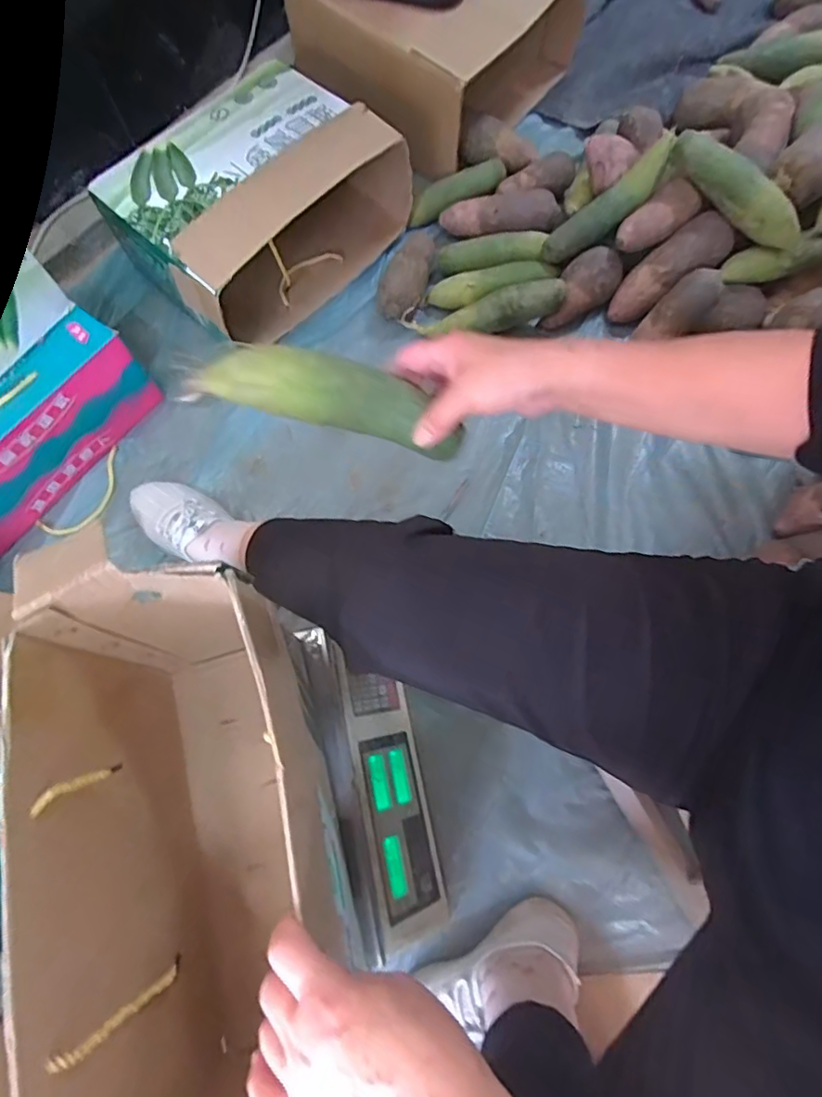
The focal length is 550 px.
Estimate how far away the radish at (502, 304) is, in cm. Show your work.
Endpoints: (421, 331), (566, 294)
Real span ~ 21.9 cm
Span in pixels = sqrt((566 - 421)**2 + (331 - 294)**2) = 150 px
Depth = focal length * real span / span in pixels = 550 * 21.9 / 150 = 80.3 cm
